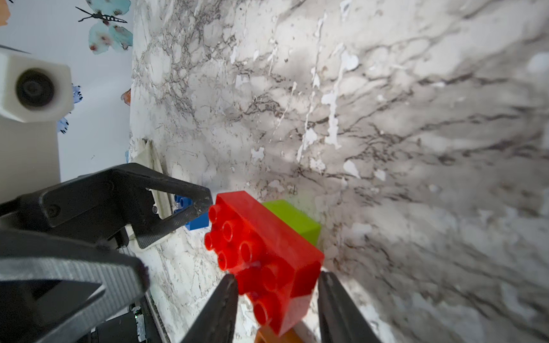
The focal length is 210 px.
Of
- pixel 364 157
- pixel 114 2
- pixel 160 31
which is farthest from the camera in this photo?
pixel 114 2

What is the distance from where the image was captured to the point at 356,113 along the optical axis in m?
0.101

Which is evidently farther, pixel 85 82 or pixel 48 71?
pixel 85 82

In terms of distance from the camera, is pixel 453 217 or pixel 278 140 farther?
pixel 278 140

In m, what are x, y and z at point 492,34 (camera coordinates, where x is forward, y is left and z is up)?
(0.068, -0.070, 0.041)

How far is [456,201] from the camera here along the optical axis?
0.076m

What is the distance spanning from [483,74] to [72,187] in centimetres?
20.4

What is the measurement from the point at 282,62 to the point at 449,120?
0.308 feet

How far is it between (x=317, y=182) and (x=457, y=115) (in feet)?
0.209

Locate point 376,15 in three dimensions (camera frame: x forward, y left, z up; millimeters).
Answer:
(93, -45, 64)

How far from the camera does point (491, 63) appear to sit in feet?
0.223

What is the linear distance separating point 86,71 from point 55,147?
19.09 inches

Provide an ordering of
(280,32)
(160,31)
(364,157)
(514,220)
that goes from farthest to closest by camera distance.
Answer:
1. (160,31)
2. (280,32)
3. (364,157)
4. (514,220)

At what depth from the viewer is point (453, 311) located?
0.254 feet

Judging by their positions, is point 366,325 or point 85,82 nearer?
point 366,325

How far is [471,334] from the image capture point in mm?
74

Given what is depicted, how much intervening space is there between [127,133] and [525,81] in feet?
2.197

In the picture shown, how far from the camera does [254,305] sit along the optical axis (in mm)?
86

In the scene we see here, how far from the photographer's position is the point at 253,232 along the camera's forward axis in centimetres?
9.2

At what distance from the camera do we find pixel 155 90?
0.336 m

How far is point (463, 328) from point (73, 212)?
0.645 feet

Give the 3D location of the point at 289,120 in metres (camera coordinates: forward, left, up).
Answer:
(0.131, -0.009, 0.030)

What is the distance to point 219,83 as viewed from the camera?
19.1 cm
